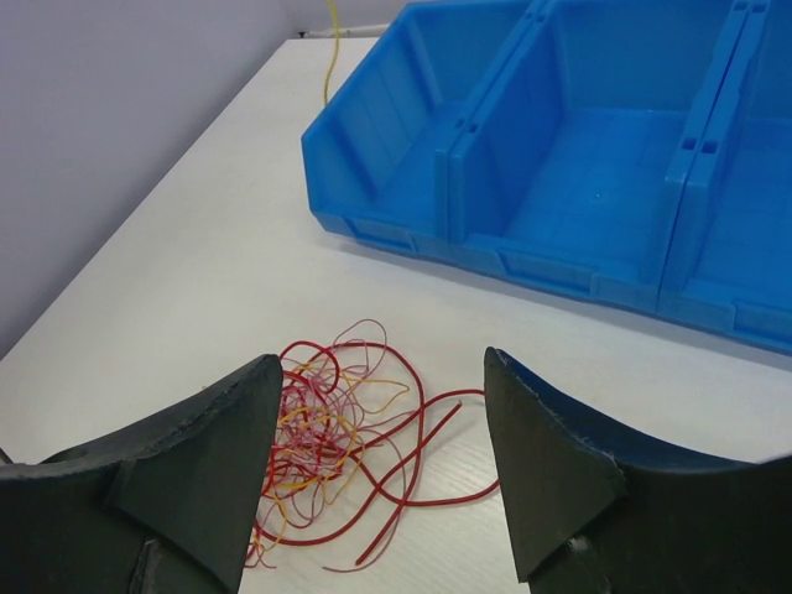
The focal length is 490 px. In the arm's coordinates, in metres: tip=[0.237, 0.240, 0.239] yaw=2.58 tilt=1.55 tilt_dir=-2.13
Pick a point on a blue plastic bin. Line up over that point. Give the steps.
Blue plastic bin: pixel (567, 170)
Going straight down, the gripper lands at: (512, 529)
Error right in the picture ~ 0.100 m
Error up in the picture ~ 0.293 m
Picture right, in the arm's axes = (cos(yaw), sin(yaw)) = (cos(2.58), sin(2.58)) = (-0.846, 0.533)
Picture up, in the arm's axes = (-sin(yaw), cos(yaw)) = (-0.533, -0.846)
Move = error right * picture right + error up * picture up = 0.100 * (-0.846, 0.533) + 0.293 * (-0.533, -0.846) = (-0.241, -0.195) m
New position = tip + move = (0.237, 0.240) + (-0.241, -0.195) = (-0.004, 0.045) m
Length of the move = sqrt((-0.241)**2 + (-0.195)**2) = 0.310 m
Lined up before moving (within 0.02 m)? 0.310 >= 0.02, so no
